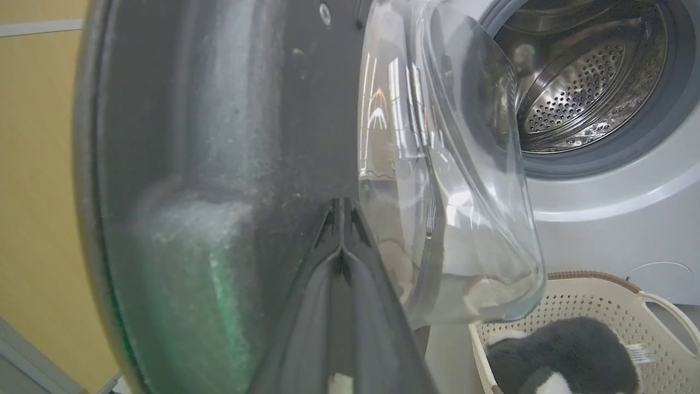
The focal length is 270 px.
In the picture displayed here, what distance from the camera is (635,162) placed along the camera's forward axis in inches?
16.13

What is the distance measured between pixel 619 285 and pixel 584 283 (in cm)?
5.1

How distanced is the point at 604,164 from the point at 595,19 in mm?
404

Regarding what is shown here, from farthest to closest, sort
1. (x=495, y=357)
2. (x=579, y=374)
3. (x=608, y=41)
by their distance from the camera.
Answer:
1. (x=608, y=41)
2. (x=495, y=357)
3. (x=579, y=374)

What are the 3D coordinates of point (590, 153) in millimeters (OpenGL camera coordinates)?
(421, 65, -444)

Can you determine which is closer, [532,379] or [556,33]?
[532,379]

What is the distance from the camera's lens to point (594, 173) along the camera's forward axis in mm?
440

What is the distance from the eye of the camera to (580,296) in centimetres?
48.1

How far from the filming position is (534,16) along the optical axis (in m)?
0.616

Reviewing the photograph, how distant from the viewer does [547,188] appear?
478 millimetres

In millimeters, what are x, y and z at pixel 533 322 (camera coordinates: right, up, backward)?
(365, -257, -506)

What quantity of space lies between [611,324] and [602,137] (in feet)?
1.108

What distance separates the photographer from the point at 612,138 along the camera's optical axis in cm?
43.4

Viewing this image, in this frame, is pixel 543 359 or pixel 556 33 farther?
pixel 556 33

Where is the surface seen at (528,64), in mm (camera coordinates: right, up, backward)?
(481, 336, -685)

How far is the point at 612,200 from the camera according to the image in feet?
1.470

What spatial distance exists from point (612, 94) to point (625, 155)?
12.31 inches

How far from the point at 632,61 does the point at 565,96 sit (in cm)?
14.7

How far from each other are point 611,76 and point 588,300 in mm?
531

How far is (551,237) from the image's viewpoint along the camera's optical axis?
0.503 m

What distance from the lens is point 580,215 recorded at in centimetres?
47.3

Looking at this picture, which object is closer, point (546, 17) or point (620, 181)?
point (620, 181)

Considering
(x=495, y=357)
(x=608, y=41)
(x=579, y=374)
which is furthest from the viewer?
(x=608, y=41)
